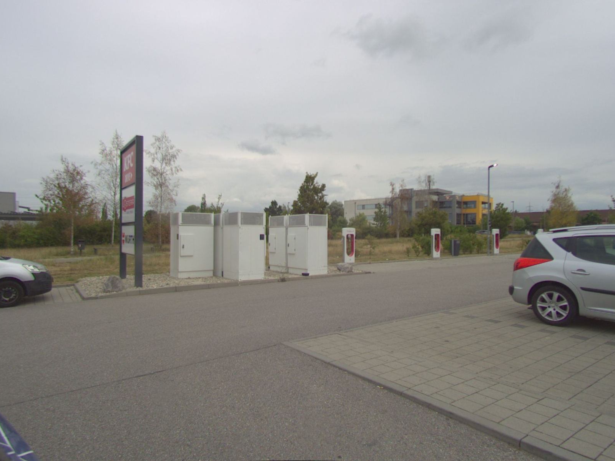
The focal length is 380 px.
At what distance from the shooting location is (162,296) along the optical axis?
10.5 metres

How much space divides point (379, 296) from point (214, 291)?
5.01 meters

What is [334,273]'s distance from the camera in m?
15.6

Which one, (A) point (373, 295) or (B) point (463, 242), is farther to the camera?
(B) point (463, 242)

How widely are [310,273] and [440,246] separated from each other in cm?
1181

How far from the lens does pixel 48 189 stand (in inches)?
972

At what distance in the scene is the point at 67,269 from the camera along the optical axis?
676 inches

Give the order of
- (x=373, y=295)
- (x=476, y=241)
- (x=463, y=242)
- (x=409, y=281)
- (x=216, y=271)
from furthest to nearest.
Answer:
(x=476, y=241), (x=463, y=242), (x=216, y=271), (x=409, y=281), (x=373, y=295)

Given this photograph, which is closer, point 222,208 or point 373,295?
point 373,295

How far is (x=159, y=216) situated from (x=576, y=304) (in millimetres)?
28969

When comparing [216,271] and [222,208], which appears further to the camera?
[222,208]

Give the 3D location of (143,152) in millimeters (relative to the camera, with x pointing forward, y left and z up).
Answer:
(11010, 4760, 2201)

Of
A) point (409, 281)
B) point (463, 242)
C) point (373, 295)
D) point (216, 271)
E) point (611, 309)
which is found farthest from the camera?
point (463, 242)

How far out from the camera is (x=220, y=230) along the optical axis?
44.9 feet

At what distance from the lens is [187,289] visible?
11.2 meters

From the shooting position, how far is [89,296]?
33.5 feet

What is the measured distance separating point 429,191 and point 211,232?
157 ft

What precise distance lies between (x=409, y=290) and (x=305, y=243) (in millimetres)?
4799

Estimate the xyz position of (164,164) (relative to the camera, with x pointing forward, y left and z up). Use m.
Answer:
(30.19, 11.36, 5.08)

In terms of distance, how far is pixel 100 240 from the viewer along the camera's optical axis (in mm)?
34803

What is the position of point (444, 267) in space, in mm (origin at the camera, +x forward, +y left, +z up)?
(19813, -7020, -1854)

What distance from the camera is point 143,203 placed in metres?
11.0

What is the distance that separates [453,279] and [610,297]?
26.1ft
